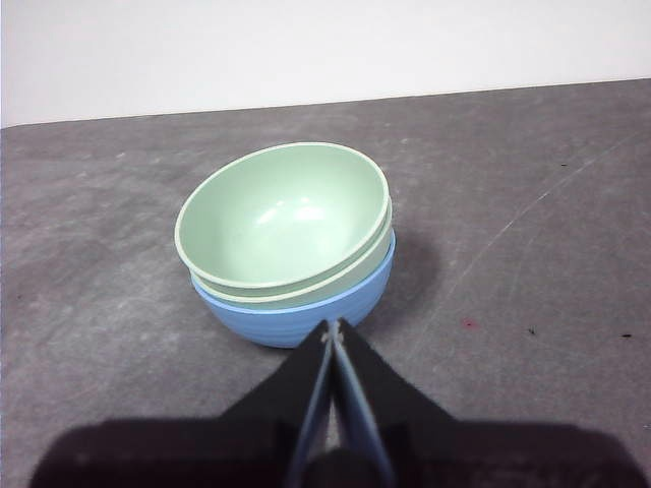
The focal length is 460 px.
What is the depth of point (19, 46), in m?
0.795
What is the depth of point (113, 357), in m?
0.319
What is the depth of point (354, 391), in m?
0.092
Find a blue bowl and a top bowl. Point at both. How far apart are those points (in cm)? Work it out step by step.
Blue bowl: pixel (283, 327), depth ~ 25.9 cm
Top bowl: pixel (286, 216), depth ~ 35.9 cm
Gap in the image plane ~ 7.0 cm
Depth gap = 35.9 - 25.9 = 10.0 cm
Distance = sqrt(gap in the image plane**2 + depth gap**2) = sqrt(7.0**2 + 10.0**2) = 12.2 cm
